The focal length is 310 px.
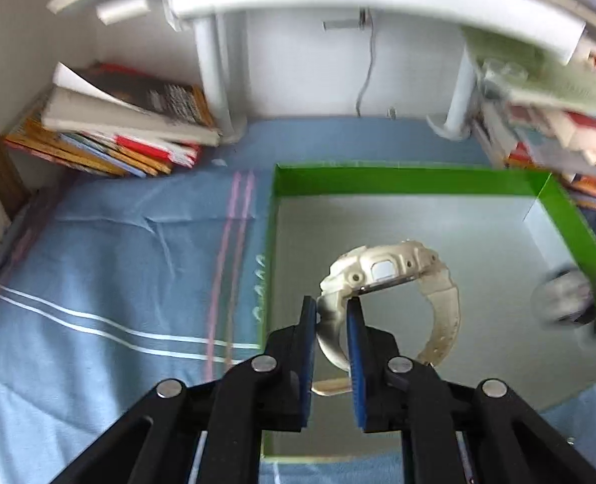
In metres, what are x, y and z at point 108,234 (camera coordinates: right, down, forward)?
(-0.208, -0.005, 0.291)

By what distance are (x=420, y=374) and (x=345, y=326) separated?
0.156 feet

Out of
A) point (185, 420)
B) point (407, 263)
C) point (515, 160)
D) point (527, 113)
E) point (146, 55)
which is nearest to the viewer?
point (185, 420)

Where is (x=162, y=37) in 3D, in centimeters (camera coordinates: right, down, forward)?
(-20.5, -28.7, 34.1)

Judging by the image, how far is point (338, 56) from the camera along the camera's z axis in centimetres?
38.2

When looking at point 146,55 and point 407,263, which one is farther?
point 146,55

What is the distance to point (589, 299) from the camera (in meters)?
0.174

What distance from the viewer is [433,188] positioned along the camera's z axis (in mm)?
246

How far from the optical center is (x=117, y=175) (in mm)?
343

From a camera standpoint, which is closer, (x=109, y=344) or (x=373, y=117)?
(x=109, y=344)

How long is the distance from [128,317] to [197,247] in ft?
0.303

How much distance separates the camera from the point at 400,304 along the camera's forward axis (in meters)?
0.231

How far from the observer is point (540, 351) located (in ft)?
0.614

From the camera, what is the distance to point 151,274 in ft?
0.856

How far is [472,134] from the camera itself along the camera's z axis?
1.316 ft

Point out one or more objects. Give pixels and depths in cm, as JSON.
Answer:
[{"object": "cream-white watch", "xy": [390, 267], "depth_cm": 10.7}, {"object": "blue striped cloth", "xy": [129, 270], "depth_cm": 26.5}, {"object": "green-walled box", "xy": [405, 182], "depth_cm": 24.2}]

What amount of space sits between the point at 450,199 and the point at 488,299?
98 mm

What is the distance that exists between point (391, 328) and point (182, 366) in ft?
0.526
